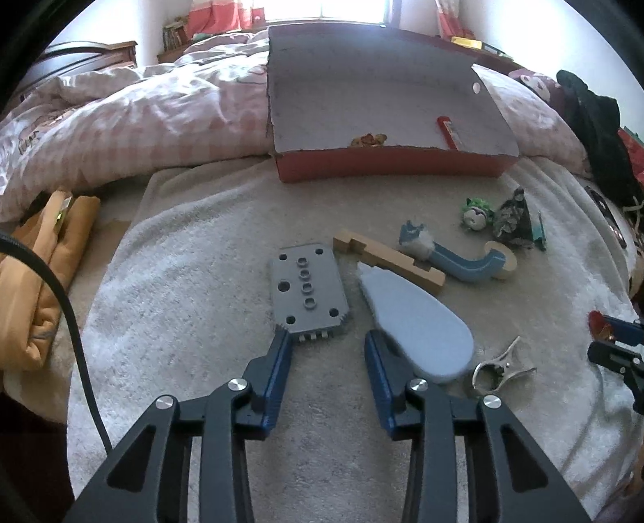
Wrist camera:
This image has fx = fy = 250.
<question>Which is farther out, pixel (408, 352) or pixel (172, 115)?</question>
<answer>pixel (172, 115)</answer>
<question>Compute the depth of pixel (361, 117) in camera coordinates. Use mm. No need to be exact.</question>
<answer>255</answer>
<question>What's the range from the camera to pixel (158, 244)? Use mm. No need to be exact.</question>
<answer>184</answer>
<question>Could you check if pixel (265, 211) is closer to the camera than 100mm? (yes/no)</question>
<answer>no</answer>
<question>Tell me the distance from the viewpoint to pixel (275, 191). Use mm. No need to be exact.</question>
<answer>221</answer>
<question>Length of the straight line joining pixel (136, 213) and pixel (265, 211)? Use mm. No need to be exact.</question>
<answer>178</answer>
<question>What is the direct line distance between pixel (361, 117) and pixel (408, 352)? Use mm. No need to be exact.</question>
<answer>256</answer>
<question>How far away does pixel (136, 213) sit from the point where this was shot? Use mm. No need to be exact.</question>
<answer>235</answer>
